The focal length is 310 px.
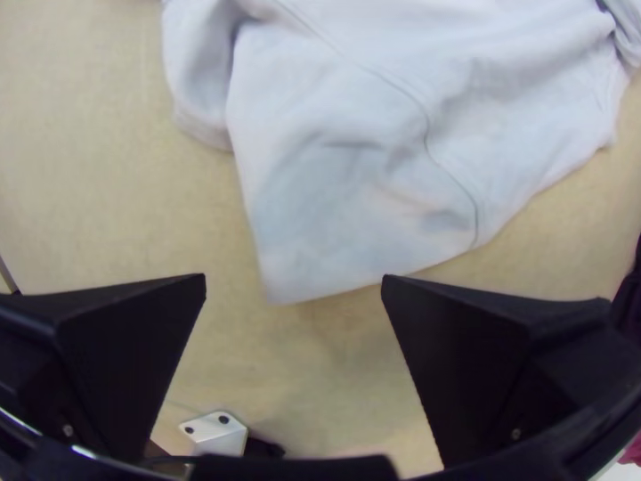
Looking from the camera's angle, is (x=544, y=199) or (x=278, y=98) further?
(x=544, y=199)

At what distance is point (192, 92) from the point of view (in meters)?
0.13

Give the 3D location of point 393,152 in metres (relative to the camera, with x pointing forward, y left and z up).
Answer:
(0.134, -0.034, 0.040)

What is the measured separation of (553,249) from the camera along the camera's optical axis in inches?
6.61

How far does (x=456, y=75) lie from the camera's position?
136 millimetres

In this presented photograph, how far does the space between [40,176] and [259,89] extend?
0.17 meters

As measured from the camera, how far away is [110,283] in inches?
6.35

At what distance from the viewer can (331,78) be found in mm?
135

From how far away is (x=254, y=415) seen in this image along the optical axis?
19.2 cm

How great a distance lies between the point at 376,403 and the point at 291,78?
0.21 m

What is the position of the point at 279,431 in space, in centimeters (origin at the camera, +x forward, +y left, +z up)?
(19.8, 2.8, -14.7)

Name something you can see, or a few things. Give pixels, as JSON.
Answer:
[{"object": "sleeve", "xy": [313, 255]}]

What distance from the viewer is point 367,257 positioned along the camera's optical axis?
0.500 feet

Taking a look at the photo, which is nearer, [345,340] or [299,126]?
[299,126]

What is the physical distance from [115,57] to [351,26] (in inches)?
5.37

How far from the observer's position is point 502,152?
0.15 metres

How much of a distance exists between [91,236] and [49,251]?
0.05m
